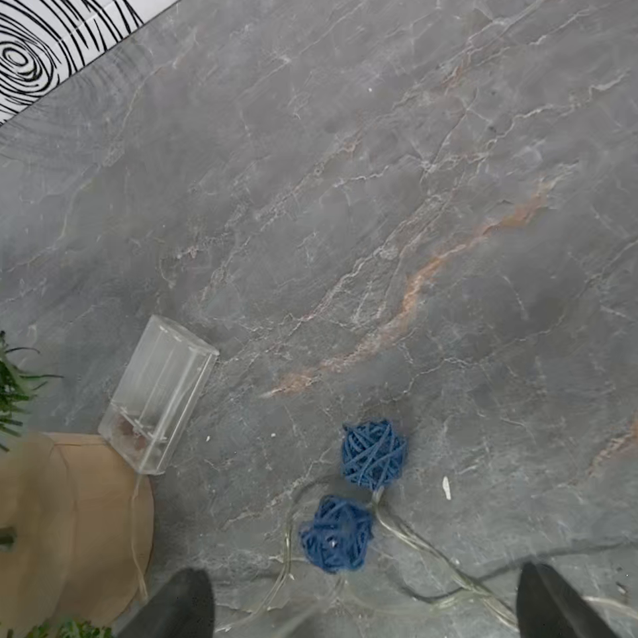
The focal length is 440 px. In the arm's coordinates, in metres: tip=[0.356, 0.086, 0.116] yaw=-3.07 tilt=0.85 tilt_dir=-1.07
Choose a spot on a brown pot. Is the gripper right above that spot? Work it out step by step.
Brown pot: pixel (57, 489)
Spot straight below the gripper: (476, 534)
Error right in the image ~ -0.210 m
Error up in the image ~ 0.013 m
Image right, in the arm's axes = (cos(yaw), sin(yaw)) = (cos(-3.07), sin(-3.07)) = (-0.997, -0.072)
Image up, in the arm's axes = (-sin(yaw), cos(yaw)) = (0.072, -0.997)
Move = error right * image right + error up * image up = -0.210 * (-0.997, -0.072) + 0.013 * (0.072, -0.997) = (0.210, 0.002) m
Target = tip + move = (0.356, 0.086) + (0.210, 0.002) = (0.566, 0.088) m
Length of the move = sqrt(0.210**2 + 0.002**2) = 0.210 m
Lined up (within 0.02 m)? 0.210 >= 0.02, so no
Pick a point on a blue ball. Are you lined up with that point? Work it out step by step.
Blue ball: pixel (370, 445)
Spot straight below the gripper: (476, 534)
Error right in the image ~ -0.038 m
Error up in the image ~ 0.033 m
Image right, in the arm's axes = (cos(yaw), sin(yaw)) = (cos(-3.07), sin(-3.07)) = (-0.997, -0.072)
Image up, in the arm's axes = (-sin(yaw), cos(yaw)) = (0.072, -0.997)
Move = error right * image right + error up * image up = -0.038 * (-0.997, -0.072) + 0.033 * (0.072, -0.997) = (0.040, -0.030) m
Target = tip + move = (0.356, 0.086) + (0.040, -0.030) = (0.396, 0.056) m
Length of the move = sqrt(0.040**2 + (-0.030)**2) = 0.050 m
Lined up (within 0.02 m)? 0.050 >= 0.02, so no
